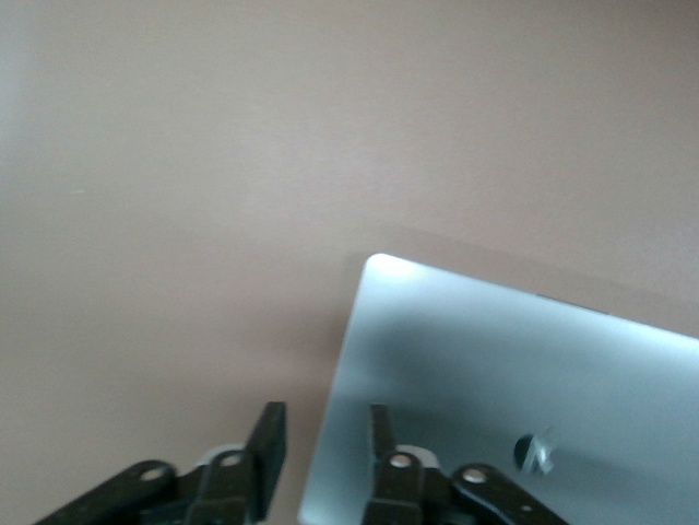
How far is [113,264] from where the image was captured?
0.318 m

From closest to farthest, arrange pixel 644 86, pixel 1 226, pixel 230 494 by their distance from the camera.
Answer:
pixel 230 494 → pixel 644 86 → pixel 1 226

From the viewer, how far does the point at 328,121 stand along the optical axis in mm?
308

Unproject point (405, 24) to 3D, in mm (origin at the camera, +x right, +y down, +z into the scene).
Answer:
(38, -175, 303)

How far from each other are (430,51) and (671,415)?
0.315 metres

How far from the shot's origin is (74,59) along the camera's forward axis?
312mm

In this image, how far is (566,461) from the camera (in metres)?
0.308

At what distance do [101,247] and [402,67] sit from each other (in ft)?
0.857

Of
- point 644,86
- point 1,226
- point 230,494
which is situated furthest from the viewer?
point 1,226

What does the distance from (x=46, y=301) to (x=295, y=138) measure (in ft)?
0.747

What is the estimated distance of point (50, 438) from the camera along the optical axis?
32.6 cm

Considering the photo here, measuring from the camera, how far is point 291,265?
1.031ft

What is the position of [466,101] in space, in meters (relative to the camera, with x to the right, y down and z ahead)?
(0.082, -0.120, 0.304)

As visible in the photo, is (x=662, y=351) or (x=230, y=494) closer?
(x=230, y=494)

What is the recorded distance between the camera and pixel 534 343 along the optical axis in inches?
11.99

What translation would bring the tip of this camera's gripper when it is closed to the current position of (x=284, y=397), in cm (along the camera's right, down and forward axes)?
(-4.1, 3.6, 15.4)

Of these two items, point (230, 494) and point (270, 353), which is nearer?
point (230, 494)

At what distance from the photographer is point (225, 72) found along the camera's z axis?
1.013 feet

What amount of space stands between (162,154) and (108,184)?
0.047m

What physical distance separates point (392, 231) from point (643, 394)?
217mm

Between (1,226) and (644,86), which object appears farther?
(1,226)

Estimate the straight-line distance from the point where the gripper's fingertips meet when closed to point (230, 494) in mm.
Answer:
70

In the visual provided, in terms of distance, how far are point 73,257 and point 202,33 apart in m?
0.194

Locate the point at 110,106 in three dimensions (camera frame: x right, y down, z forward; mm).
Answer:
(-180, -120, 313)

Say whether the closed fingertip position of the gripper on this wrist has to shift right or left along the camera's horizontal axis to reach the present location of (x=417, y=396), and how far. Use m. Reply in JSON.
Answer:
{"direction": "right", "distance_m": 0.058}

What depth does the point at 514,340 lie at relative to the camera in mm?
305

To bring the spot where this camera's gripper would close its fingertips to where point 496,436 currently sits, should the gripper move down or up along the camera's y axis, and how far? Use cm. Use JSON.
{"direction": "down", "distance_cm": 6.2}
